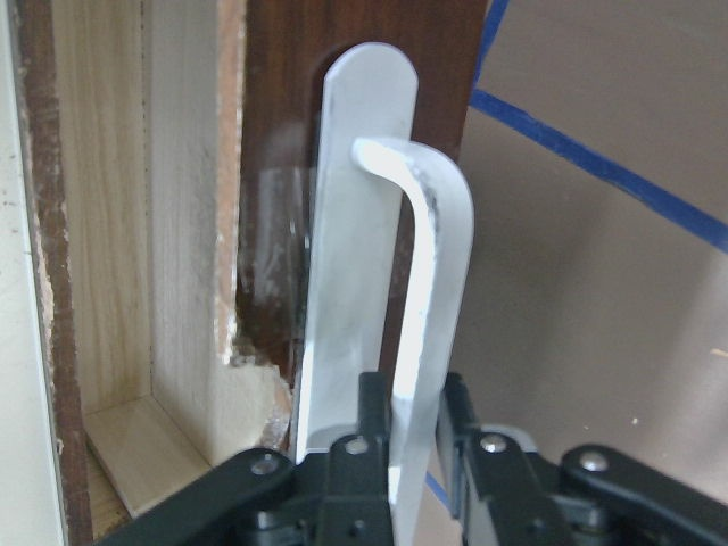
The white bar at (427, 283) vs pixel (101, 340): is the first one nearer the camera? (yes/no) Yes.
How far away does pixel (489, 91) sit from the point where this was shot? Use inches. Approximately 11.2 inches.
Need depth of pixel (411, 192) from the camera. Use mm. Approximately 118 millimetres.
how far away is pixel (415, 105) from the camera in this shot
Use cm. Approximately 14.0 centimetres.
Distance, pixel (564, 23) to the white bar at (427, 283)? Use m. Approximately 0.191 metres.
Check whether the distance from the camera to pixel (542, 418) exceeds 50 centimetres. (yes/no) No.
